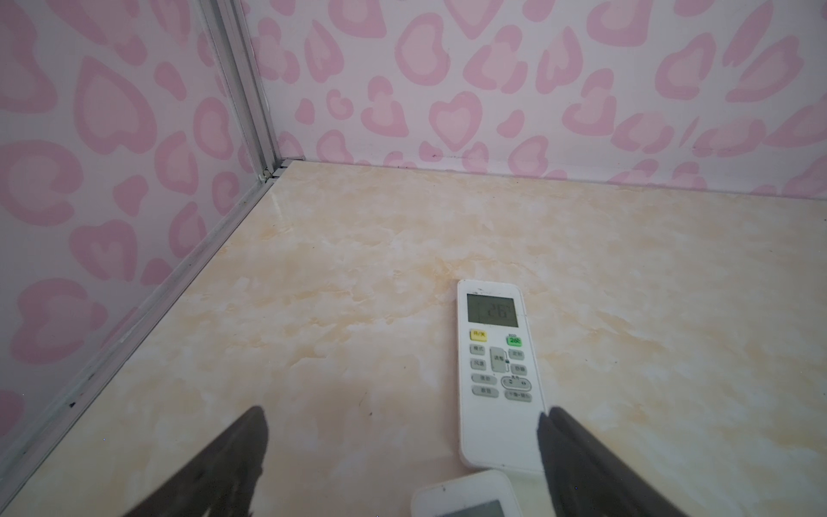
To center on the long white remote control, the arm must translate right.
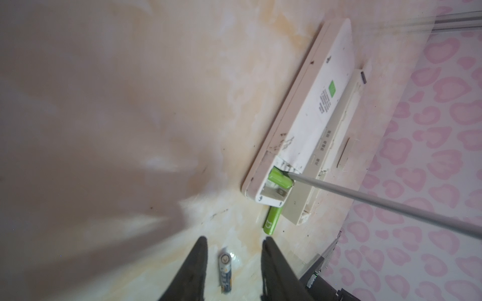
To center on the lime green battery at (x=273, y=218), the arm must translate right.
